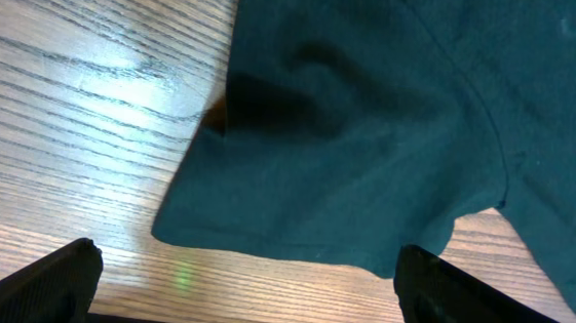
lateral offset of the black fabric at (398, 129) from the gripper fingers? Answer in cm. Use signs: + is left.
-6.6

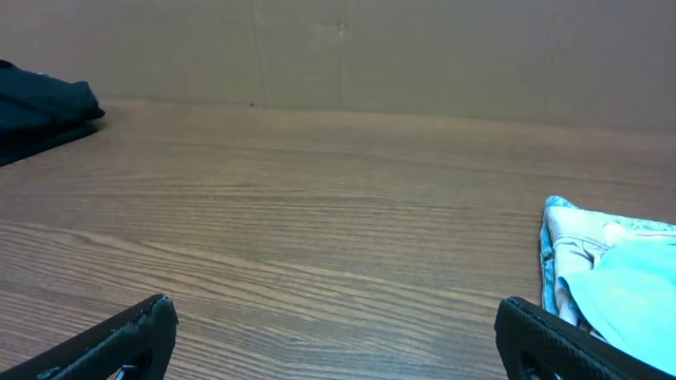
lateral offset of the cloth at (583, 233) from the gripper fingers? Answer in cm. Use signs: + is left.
-21.8

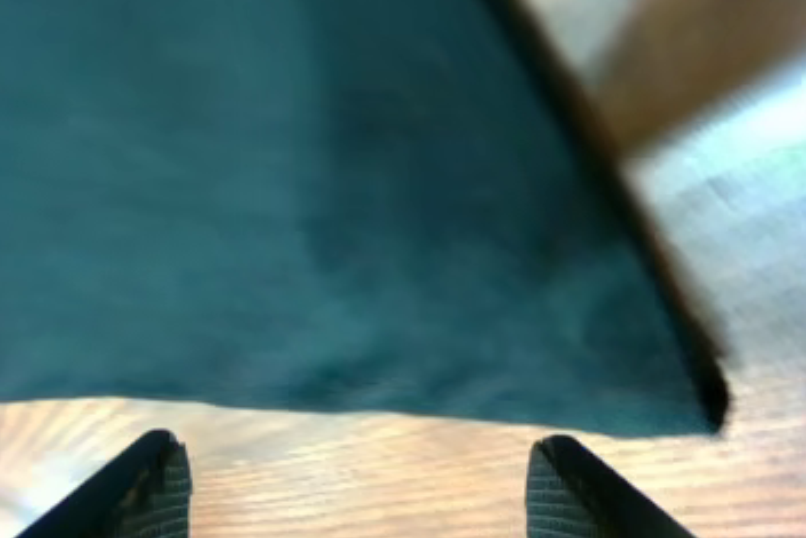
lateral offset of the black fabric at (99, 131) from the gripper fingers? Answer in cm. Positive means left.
+4.1

